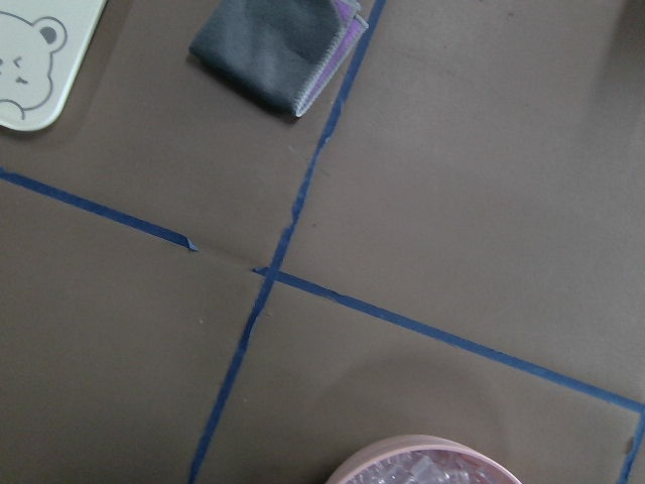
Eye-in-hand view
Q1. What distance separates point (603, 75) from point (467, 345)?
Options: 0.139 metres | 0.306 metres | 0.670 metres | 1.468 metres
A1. 0.306 metres

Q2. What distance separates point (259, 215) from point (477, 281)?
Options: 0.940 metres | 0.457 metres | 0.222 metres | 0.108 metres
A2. 0.222 metres

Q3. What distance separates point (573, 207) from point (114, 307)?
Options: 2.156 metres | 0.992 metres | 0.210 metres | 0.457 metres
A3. 0.457 metres

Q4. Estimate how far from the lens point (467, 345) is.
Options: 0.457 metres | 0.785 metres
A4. 0.457 metres

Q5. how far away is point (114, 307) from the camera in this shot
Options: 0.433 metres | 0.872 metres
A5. 0.433 metres

